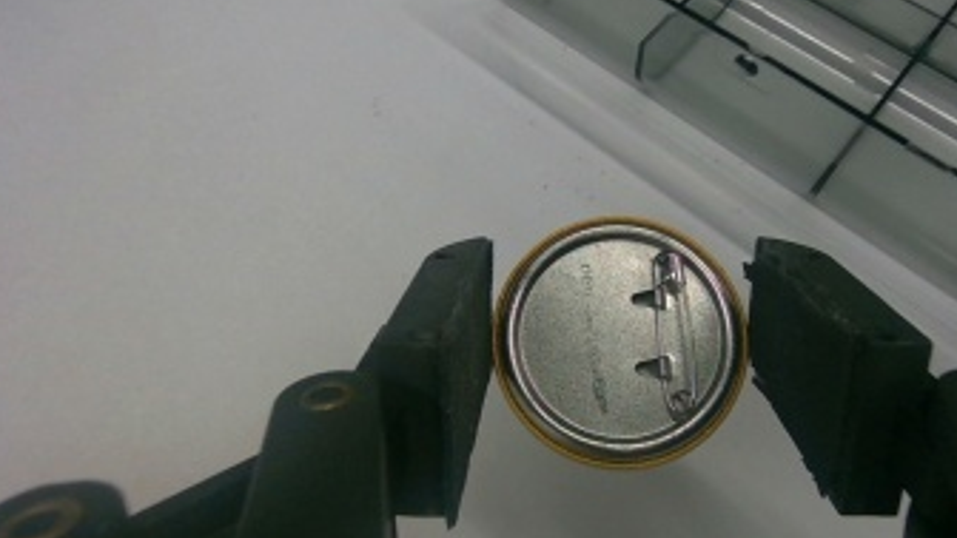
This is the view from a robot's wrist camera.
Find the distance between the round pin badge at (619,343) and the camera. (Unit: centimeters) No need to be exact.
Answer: The distance between the lens and the round pin badge at (619,343) is 10 centimeters.
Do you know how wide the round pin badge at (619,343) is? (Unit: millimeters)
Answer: The span of the round pin badge at (619,343) from edge to edge is 38 millimeters.
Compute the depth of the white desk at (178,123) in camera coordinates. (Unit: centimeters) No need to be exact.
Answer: The estimated depth of the white desk at (178,123) from the camera is 19 centimeters.
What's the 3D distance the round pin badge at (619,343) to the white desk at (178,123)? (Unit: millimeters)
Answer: From the round pin badge at (619,343) to the white desk at (178,123) it is 163 millimeters.
